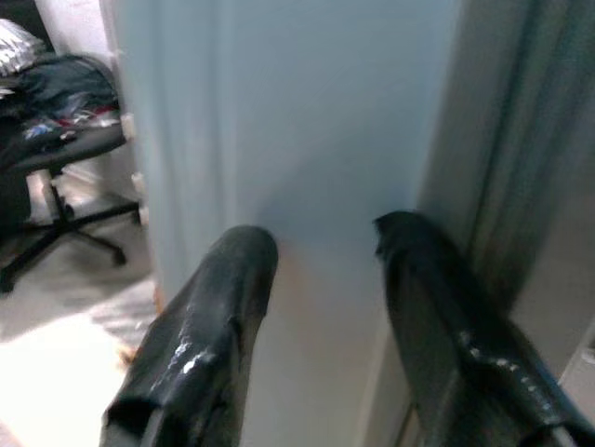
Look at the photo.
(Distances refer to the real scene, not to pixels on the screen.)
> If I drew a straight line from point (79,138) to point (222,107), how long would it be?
roughly 109.1 centimetres
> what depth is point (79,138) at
roughly 100.4 centimetres
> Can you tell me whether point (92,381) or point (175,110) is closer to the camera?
point (175,110)
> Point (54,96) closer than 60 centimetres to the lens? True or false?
false
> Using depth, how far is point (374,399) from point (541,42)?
roughly 10.2 centimetres
